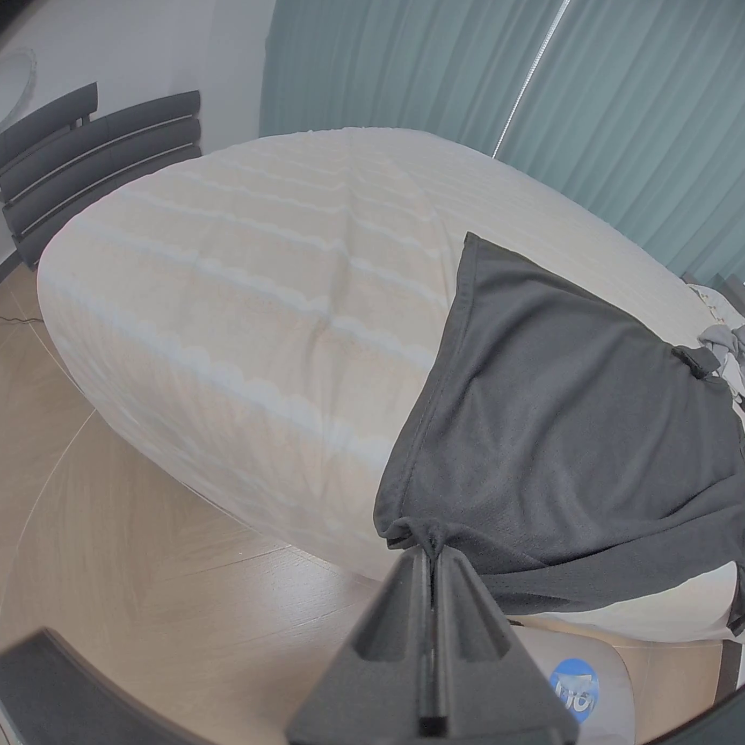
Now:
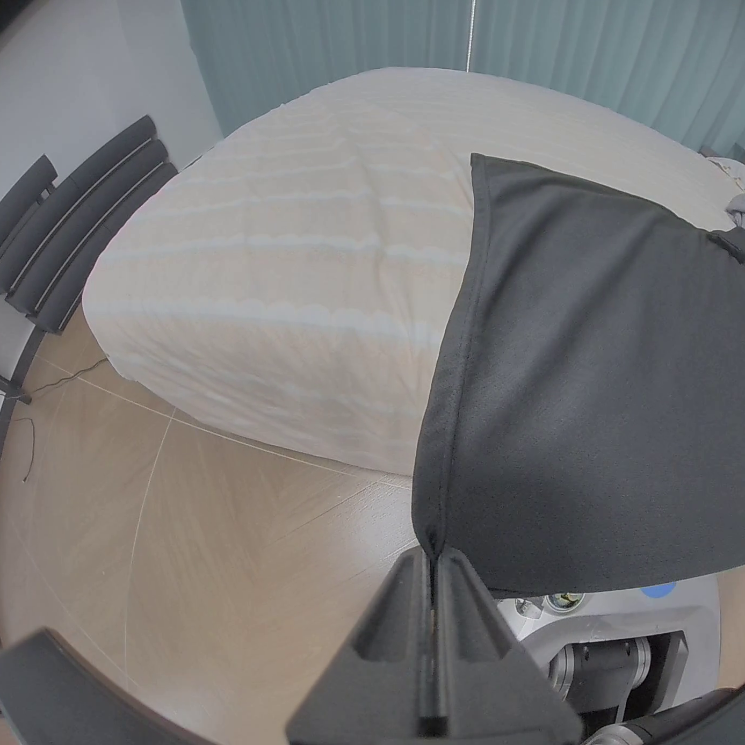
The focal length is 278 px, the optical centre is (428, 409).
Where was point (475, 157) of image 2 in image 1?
[470, 236]
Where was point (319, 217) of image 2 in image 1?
[279, 259]
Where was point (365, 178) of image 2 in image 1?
[346, 231]
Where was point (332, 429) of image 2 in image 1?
[234, 494]
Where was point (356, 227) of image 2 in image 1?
[312, 283]
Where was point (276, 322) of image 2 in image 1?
[187, 369]
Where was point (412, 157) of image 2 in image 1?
[404, 223]
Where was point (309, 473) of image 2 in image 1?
[216, 518]
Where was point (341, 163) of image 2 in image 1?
[331, 207]
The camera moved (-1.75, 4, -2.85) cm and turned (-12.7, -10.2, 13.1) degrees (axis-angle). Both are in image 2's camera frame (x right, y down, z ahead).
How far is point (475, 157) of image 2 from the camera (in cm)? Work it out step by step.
Match in image 1: (470, 236)
Lens distortion: too large to triangulate
Depth by eye: about 27.5 cm
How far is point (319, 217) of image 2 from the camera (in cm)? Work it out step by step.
Match in image 1: (279, 259)
Lens distortion: too large to triangulate
Depth by eye: about 22.1 cm
